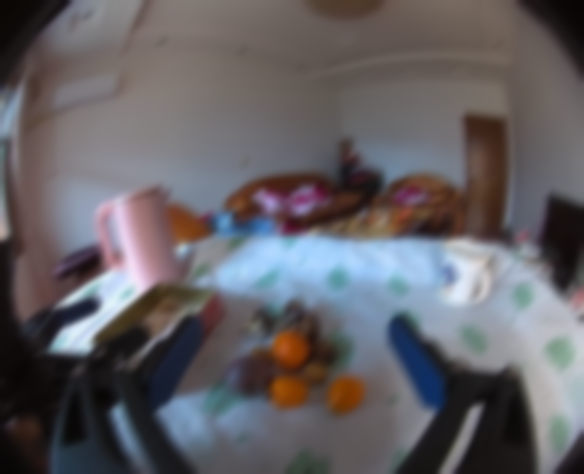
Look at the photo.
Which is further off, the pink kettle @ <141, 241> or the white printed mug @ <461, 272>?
The pink kettle

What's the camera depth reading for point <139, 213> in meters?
Roughly 0.369m

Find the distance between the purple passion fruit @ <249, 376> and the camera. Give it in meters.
Roughly 0.194m

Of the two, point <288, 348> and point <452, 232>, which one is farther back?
Point <452, 232>

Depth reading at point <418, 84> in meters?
Roughly 2.845m

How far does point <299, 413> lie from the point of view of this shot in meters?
Roughly 0.188m

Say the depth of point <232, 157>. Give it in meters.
Roughly 2.754m

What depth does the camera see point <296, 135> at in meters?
Roughly 3.463m

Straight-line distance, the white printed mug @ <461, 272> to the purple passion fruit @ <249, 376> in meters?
Roughly 0.345m

